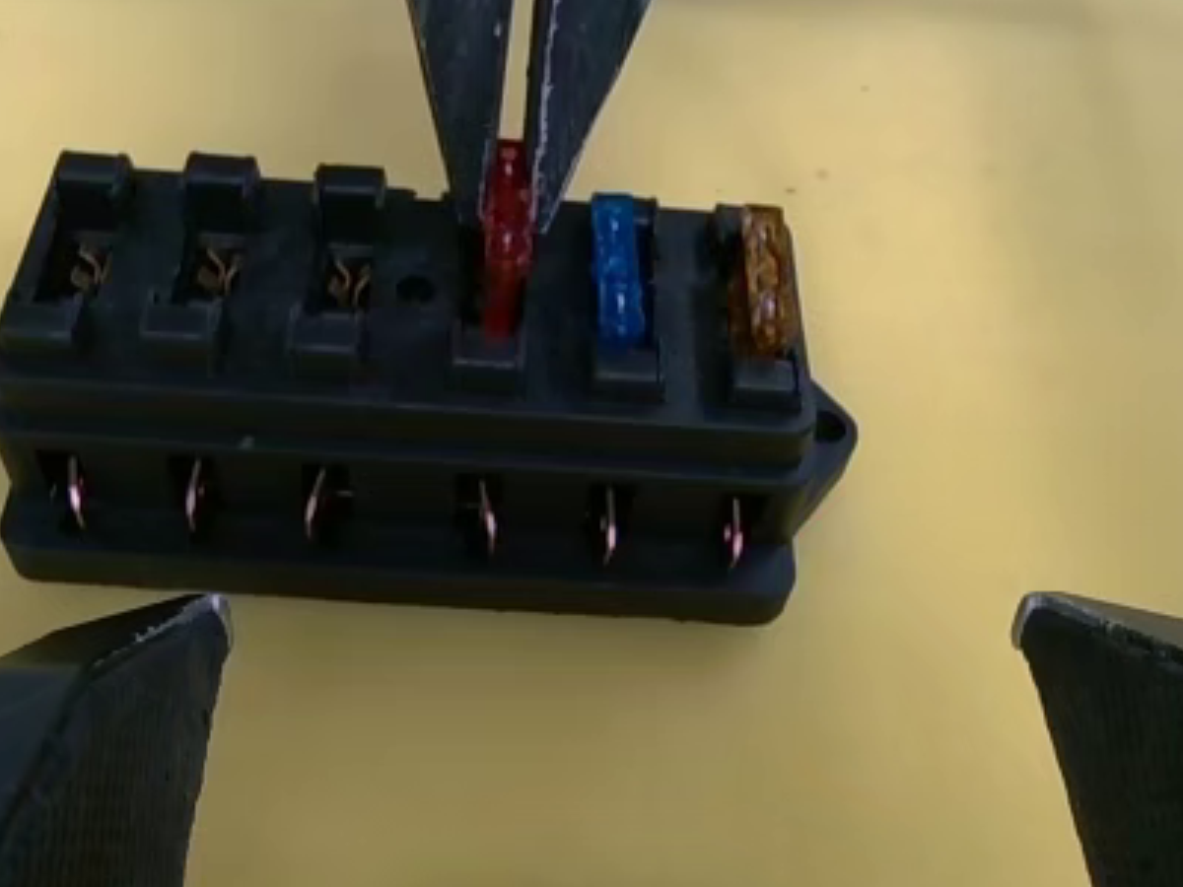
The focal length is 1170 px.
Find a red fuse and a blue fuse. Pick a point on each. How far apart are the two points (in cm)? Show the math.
Red fuse: at (504, 202), depth: about 13.0 cm
Blue fuse: at (616, 232), depth: about 14.1 cm
Difference across the image: about 1.3 cm
Depth difference = 14.1 - 13.0 = 1.1 cm
Distance = sqrt(difference across the image^2 + depth difference^2) = sqrt(1.3^2 + 1.1^2) = 1.7 cm
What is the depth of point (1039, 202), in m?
0.20
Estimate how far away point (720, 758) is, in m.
0.14
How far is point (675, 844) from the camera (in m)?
0.13
